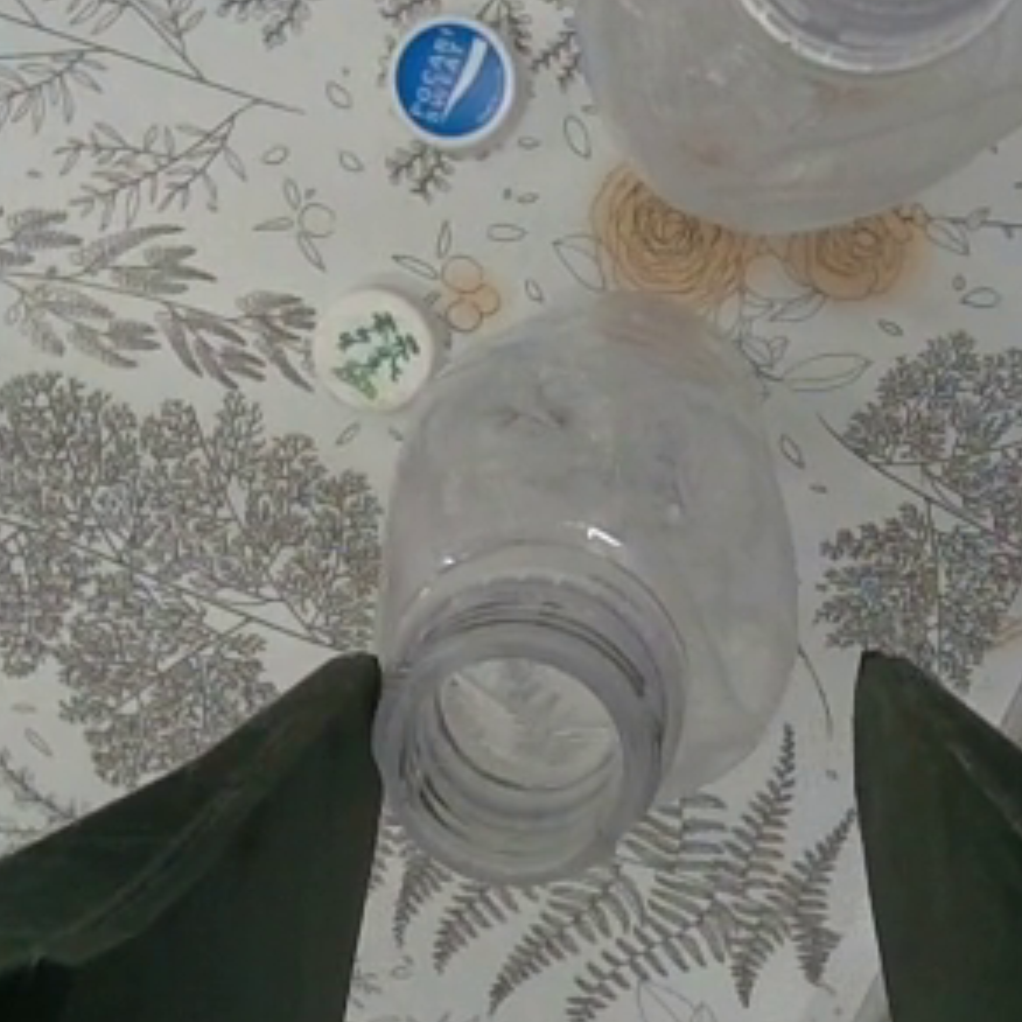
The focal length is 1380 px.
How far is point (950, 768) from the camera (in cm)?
10.7
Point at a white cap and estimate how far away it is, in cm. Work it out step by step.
Position in the image: (376, 348)
Edge pixels: (329, 303), (416, 390)
Size in pixels = sqrt((416 - 329)^2 + (390 - 303)^2) = 123 px
True size: about 2.8 cm
Depth = focal length * true size / size in pixels = 1380 * 2.8 / 123 = 31.4 cm
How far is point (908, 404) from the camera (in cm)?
32.8
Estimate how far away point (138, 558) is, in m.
0.344
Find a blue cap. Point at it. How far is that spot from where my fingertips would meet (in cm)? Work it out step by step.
Where the fingertips would meet: pixel (618, 682), depth: about 14.9 cm
Blue cap: pixel (456, 85), depth: about 30.3 cm
Forward = object depth - fingertip depth = 30.3 - 14.9 = 15.4 cm
Right of the fingertips: about -3.7 cm
Down from the fingertips: about -11.2 cm
Distance = sqrt(forward^2 + right^2 + down^2) = sqrt(15.4^2 + (-3.7)^2 + (-11.2)^2) = 19.4 cm
